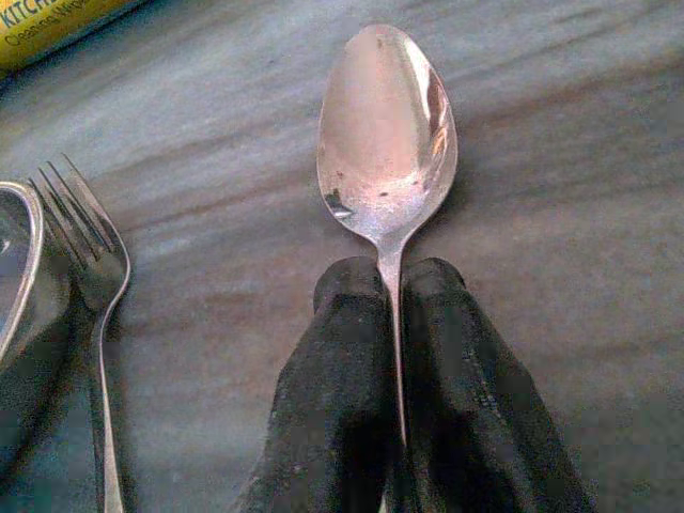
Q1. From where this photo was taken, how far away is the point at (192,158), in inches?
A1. 7.0 in

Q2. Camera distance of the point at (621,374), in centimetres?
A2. 7.7 cm

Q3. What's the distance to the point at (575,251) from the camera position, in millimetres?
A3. 92 mm

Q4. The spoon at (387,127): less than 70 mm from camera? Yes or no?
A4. no

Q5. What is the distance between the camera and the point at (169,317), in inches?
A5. 5.3 in

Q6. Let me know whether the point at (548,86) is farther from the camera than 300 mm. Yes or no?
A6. no

